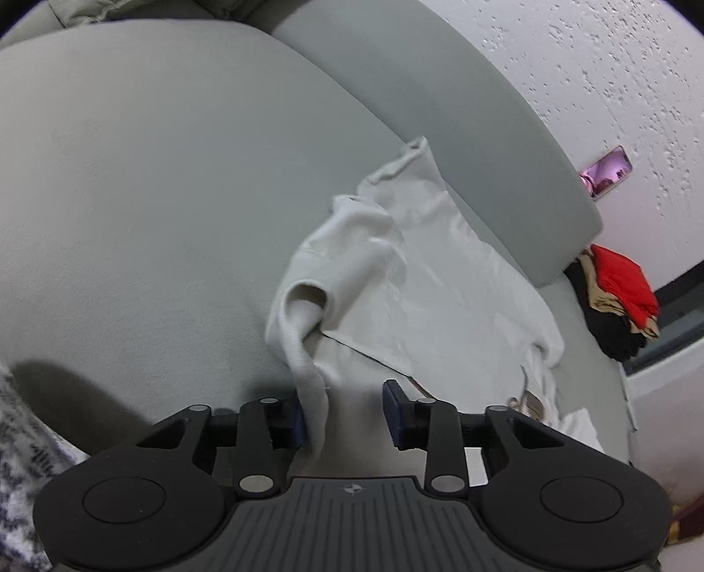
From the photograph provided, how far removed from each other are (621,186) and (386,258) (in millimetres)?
770

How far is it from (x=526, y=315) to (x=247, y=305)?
0.417 meters

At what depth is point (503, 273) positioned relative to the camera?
0.452 metres

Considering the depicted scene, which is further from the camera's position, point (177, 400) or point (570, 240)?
point (570, 240)

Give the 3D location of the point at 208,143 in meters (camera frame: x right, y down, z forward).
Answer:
(-0.112, -0.124, 0.210)

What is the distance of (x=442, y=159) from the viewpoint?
55.0 centimetres

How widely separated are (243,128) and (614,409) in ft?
2.251

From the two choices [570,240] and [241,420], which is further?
[570,240]

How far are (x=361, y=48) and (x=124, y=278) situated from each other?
23.37 inches

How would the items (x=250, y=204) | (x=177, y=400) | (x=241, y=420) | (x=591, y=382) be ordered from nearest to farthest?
(x=241, y=420), (x=177, y=400), (x=250, y=204), (x=591, y=382)

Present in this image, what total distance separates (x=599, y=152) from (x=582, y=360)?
0.492m

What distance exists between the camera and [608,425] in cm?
39.7

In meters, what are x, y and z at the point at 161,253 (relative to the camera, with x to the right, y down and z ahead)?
(-0.101, -0.027, 0.147)

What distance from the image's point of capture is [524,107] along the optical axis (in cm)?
49.4

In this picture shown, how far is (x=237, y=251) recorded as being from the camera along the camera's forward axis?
0.179 metres

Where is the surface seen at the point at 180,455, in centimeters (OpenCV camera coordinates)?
(-4.2, 3.6, 6.5)

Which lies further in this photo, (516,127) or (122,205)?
(516,127)

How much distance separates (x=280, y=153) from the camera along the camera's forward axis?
0.856ft

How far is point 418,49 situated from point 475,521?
0.675 metres

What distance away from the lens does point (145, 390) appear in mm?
115

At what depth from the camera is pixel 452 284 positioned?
1.155 ft

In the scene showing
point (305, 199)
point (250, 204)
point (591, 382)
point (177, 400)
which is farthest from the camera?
point (591, 382)

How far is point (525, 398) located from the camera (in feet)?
1.033
